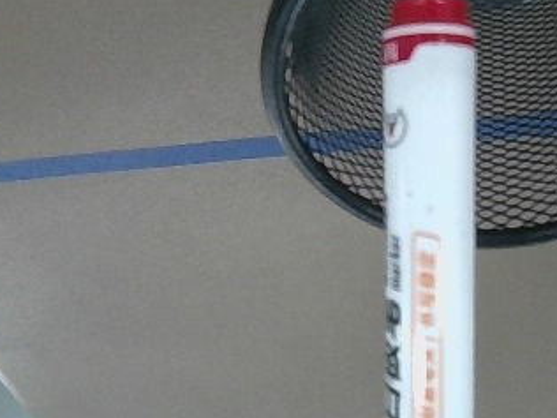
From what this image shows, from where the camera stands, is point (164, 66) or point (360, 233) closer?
point (164, 66)

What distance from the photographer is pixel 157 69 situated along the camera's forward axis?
296mm

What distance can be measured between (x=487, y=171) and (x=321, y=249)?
15.4cm

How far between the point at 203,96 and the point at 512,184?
138 millimetres

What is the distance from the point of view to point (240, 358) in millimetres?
420

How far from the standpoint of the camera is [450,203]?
116 mm

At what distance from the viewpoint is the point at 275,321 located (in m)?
0.393

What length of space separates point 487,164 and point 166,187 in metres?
0.166

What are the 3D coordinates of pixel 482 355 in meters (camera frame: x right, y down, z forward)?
(0.099, 0.071, 0.388)

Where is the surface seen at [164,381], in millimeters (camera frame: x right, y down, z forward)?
(-61, 93, 448)

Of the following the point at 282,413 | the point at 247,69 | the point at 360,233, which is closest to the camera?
the point at 247,69

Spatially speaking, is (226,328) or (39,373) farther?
(39,373)

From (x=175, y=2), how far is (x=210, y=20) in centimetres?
1.2

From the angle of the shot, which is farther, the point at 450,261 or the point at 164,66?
the point at 164,66

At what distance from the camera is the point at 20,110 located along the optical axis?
12.64 inches

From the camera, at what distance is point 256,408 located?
17.89 inches

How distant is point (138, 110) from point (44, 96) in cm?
3.5

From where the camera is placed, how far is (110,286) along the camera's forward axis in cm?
39.3

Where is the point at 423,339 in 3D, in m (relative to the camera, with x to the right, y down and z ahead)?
(0.021, 0.019, 0.119)

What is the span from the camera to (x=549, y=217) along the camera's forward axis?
0.185 meters

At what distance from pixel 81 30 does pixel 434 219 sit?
0.672 ft

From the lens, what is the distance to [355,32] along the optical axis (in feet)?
0.717

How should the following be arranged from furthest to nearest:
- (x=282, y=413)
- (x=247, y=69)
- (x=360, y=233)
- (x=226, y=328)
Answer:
(x=282, y=413), (x=226, y=328), (x=360, y=233), (x=247, y=69)
